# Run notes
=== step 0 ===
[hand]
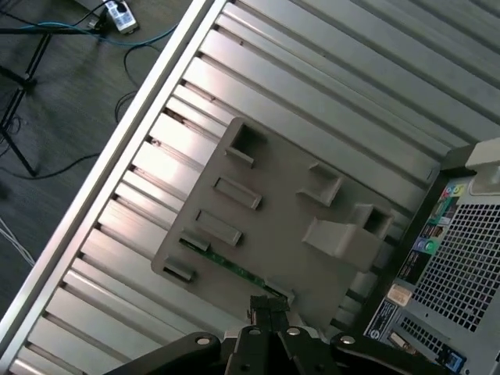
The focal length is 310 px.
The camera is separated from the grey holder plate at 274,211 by 36.3 centimetres.
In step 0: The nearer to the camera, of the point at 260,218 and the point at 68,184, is the point at 260,218.
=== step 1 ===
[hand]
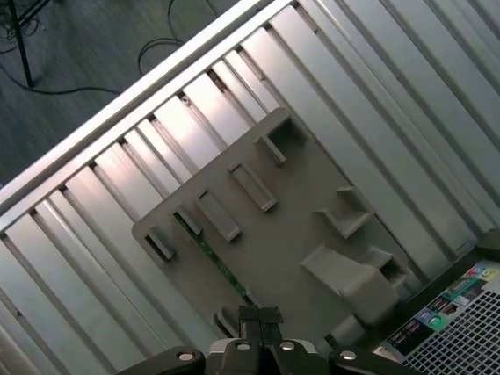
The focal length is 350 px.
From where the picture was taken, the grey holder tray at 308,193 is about 36.7 centimetres away.
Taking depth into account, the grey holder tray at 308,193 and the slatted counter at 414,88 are 16.5 centimetres apart.
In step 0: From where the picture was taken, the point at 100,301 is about 36.4 centimetres away.
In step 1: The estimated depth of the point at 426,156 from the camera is 38.3 centimetres.
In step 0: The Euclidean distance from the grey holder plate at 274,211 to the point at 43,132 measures 118.1 centimetres.
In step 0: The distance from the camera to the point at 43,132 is 117.7 centimetres.
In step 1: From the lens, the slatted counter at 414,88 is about 38.5 centimetres away.
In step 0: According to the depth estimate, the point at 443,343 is 24.8 centimetres from the camera.
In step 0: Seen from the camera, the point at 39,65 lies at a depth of 117.9 centimetres.
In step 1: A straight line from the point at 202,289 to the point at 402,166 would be 24.9 centimetres long.
